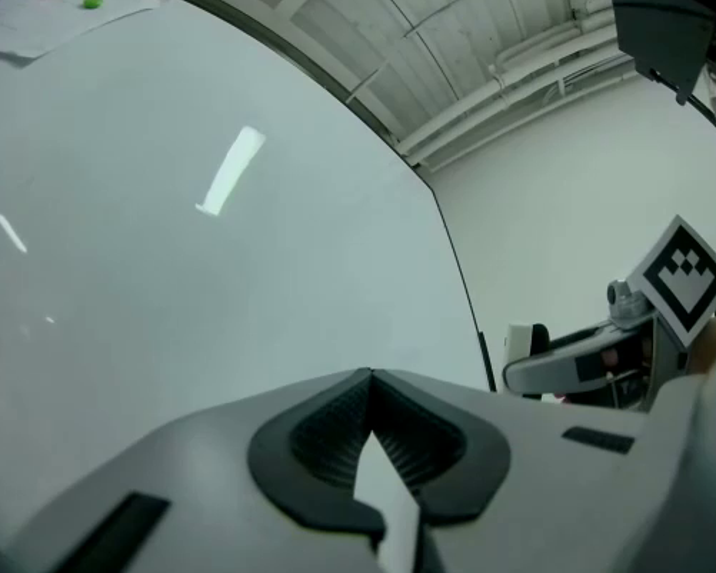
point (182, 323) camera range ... 121mm
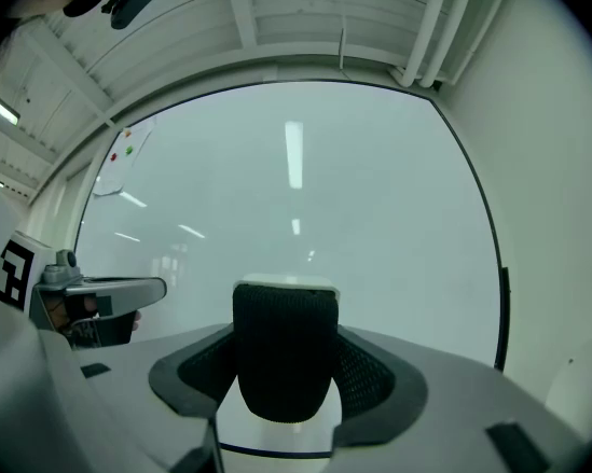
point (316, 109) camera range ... 342mm
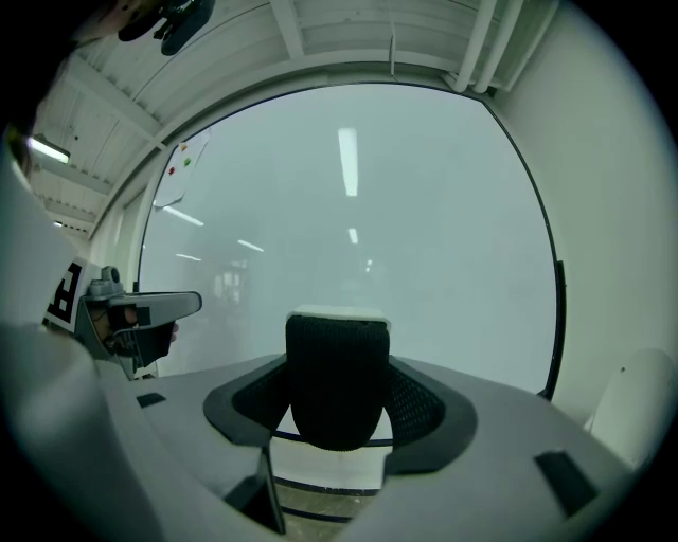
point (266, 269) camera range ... 258mm
